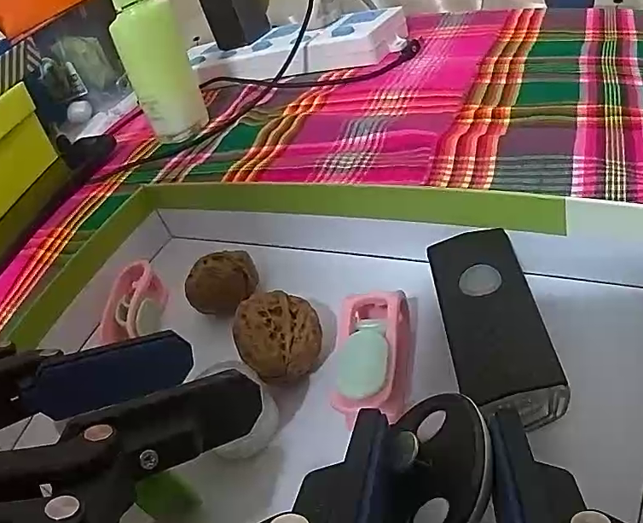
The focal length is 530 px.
Seen from the camera, of the point at <140, 78> and the black disc at <445, 478> the further one is the point at <140, 78>.
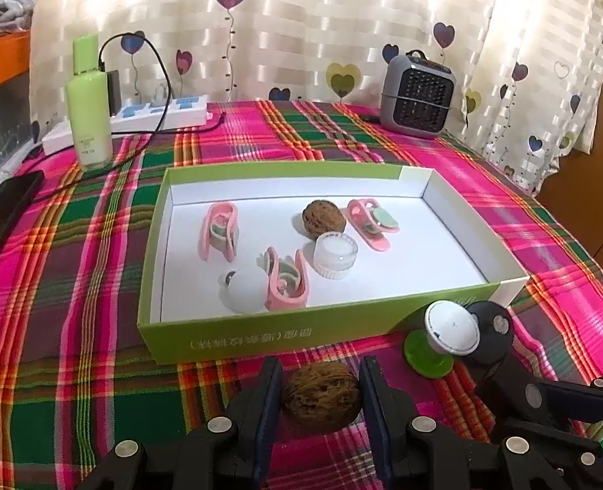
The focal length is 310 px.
Seen from the camera, of the plaid-covered bench at <66, 347> and the point at <120, 211> the further one is the point at <120, 211>.
